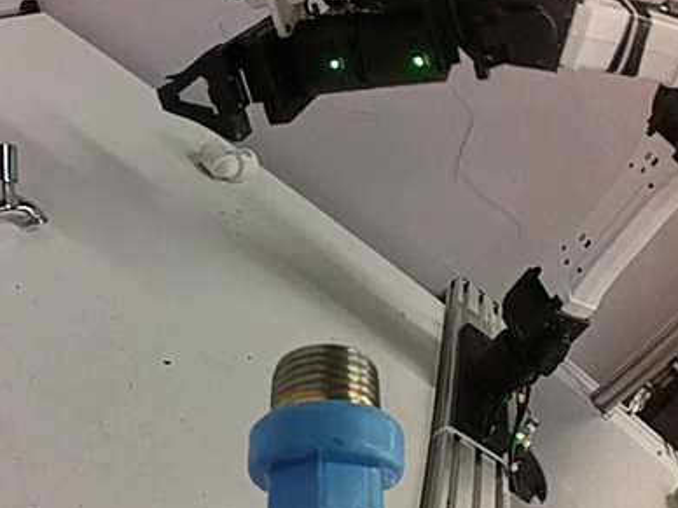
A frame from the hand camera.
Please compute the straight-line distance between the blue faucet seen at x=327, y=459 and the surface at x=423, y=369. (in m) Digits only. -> 0.572
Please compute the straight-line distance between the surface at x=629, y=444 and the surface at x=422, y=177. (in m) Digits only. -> 0.525
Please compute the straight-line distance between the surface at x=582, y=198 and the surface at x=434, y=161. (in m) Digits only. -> 0.204
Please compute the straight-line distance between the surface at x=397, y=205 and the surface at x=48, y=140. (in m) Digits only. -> 0.445
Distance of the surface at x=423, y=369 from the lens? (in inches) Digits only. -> 25.5
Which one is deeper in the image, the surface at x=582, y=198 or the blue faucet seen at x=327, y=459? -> surface at x=582, y=198
